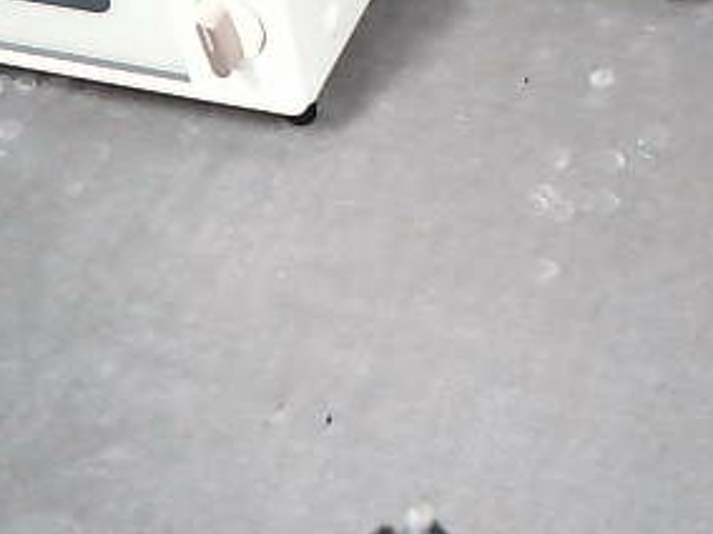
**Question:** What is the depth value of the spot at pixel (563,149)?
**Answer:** 23.0 inches

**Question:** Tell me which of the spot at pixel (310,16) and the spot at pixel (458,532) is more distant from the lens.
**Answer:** the spot at pixel (310,16)

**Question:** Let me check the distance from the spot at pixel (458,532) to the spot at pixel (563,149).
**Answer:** 8.9 inches

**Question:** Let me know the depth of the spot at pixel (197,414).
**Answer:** 19.8 inches

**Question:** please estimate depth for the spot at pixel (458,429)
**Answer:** 19.0 inches

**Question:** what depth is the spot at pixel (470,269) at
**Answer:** 21.3 inches

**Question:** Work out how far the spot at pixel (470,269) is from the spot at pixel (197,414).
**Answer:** 5.7 inches

